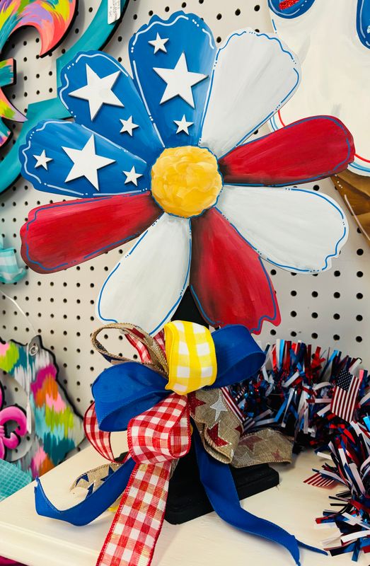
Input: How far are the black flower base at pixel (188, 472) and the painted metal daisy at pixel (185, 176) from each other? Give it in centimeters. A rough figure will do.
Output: 40 cm
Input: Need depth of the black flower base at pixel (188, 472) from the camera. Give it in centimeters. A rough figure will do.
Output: 95 cm
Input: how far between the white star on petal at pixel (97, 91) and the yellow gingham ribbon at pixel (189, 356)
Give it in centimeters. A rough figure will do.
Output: 40 cm
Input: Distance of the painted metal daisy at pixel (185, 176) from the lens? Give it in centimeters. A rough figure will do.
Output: 92 cm
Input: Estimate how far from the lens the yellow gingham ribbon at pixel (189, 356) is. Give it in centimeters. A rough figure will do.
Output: 85 cm
